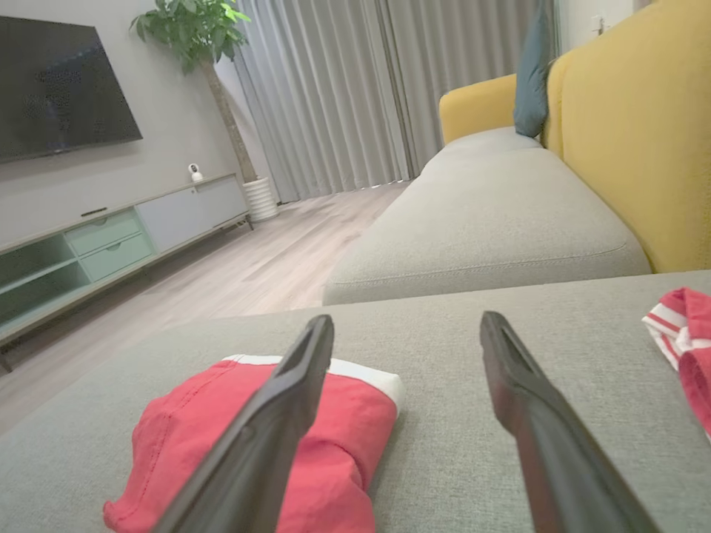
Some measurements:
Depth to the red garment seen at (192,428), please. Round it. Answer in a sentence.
That's 23 cm.
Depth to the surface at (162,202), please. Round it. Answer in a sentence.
That's 256 cm.
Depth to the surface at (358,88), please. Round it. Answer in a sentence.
That's 367 cm.
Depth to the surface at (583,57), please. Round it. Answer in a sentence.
That's 100 cm.
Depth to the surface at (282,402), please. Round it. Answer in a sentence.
That's 8 cm.
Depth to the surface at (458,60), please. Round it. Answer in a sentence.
That's 329 cm.
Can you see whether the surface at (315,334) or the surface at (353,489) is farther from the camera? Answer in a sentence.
The more distant is the surface at (353,489).
